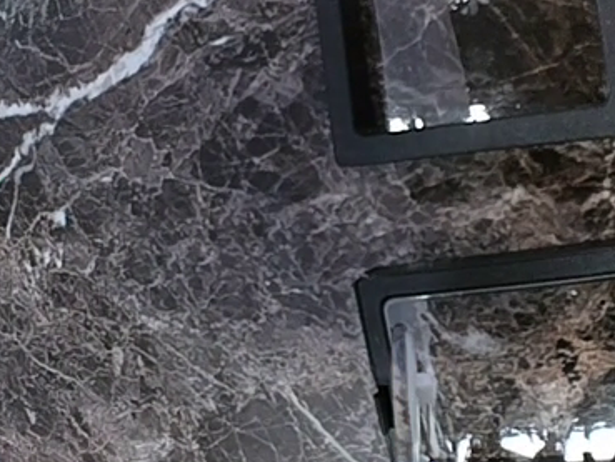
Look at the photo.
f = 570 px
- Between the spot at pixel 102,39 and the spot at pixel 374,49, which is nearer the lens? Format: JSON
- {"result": "spot at pixel 374,49"}
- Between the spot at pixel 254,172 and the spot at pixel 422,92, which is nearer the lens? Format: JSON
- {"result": "spot at pixel 422,92"}
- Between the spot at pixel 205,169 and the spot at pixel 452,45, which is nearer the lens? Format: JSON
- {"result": "spot at pixel 452,45"}
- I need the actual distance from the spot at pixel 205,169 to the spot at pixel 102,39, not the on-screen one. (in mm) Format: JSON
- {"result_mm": 61}
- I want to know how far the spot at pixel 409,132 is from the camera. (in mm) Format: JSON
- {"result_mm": 121}
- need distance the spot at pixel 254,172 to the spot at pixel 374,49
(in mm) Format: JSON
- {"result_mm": 47}
